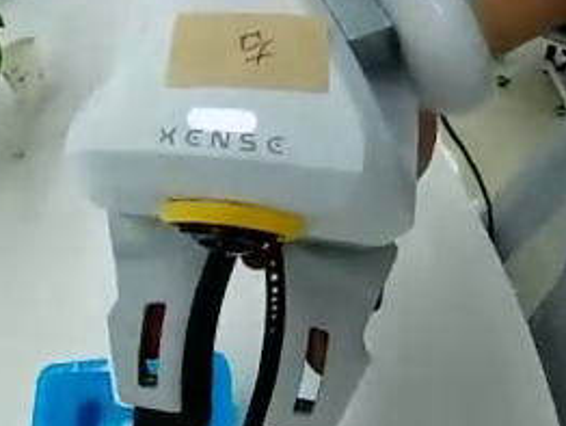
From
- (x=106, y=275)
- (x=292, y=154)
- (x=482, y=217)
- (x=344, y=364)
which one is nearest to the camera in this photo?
(x=292, y=154)

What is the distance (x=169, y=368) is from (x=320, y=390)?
47 millimetres

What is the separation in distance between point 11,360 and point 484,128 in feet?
6.223

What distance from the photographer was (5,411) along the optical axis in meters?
0.272

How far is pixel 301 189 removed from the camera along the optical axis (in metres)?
0.071

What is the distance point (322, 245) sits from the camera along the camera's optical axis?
0.130 metres

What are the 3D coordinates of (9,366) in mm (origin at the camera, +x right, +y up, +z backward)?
(-216, -115, -300)

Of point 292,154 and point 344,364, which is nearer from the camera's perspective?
point 292,154

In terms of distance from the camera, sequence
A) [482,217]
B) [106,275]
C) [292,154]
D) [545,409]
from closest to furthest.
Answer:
[292,154] → [545,409] → [106,275] → [482,217]

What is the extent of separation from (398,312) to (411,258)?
5.5 cm

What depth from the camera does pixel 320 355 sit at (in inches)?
5.23

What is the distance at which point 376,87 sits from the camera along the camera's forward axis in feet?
0.298

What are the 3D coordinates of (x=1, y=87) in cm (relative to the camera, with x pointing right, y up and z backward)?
(-45.4, 23.9, -64.9)

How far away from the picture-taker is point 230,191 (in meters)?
0.073

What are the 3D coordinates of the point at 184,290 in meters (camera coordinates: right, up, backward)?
(-0.029, -0.023, -0.133)

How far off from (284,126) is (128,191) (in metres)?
0.029

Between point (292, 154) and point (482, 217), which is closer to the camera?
point (292, 154)

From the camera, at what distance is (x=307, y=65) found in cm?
7.0

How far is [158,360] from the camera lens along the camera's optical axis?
5.21 inches

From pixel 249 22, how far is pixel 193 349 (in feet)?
0.330

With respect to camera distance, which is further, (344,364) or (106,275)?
(106,275)

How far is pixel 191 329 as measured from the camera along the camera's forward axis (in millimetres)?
134

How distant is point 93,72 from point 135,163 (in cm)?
65.1
